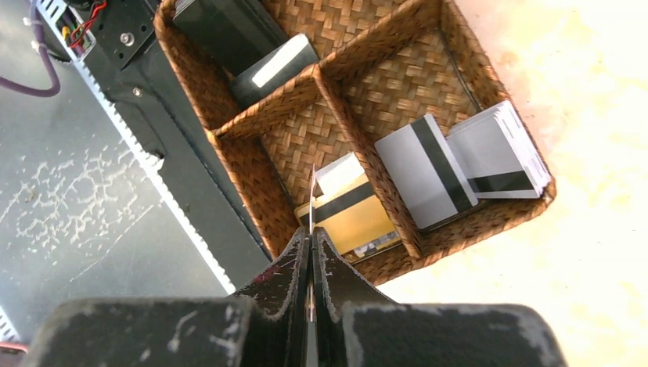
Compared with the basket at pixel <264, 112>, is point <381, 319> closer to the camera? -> Yep.
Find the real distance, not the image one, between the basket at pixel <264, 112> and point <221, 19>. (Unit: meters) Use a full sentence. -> distance from the basket at pixel <264, 112> to point <221, 19> is roughly 0.084 m
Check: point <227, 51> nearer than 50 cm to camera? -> Yep.
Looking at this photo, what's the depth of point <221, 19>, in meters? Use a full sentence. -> From where the picture was taken, point <221, 19> is about 0.270 m away.
